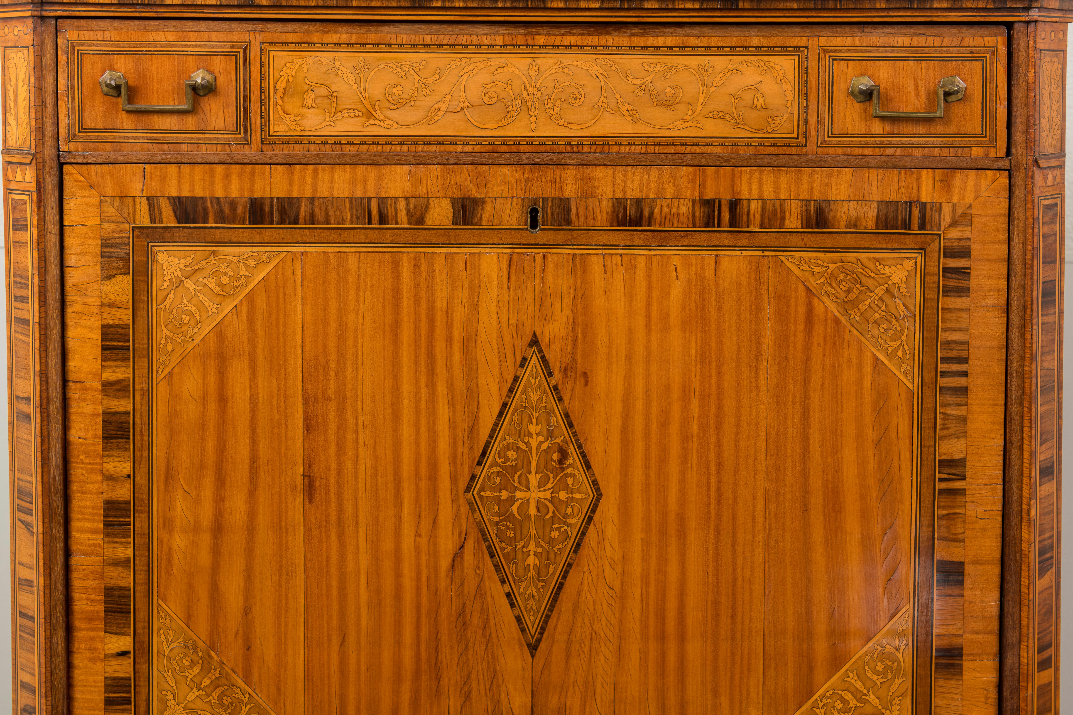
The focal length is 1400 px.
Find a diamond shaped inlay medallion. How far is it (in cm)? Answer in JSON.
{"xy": [532, 493], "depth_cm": 127.0}
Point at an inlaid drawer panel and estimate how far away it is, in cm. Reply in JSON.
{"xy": [530, 91], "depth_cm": 123.0}
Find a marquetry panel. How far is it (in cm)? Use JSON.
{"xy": [535, 95], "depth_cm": 123.0}
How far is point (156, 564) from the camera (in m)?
1.269
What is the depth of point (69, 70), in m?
1.222
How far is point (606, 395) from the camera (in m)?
1.263
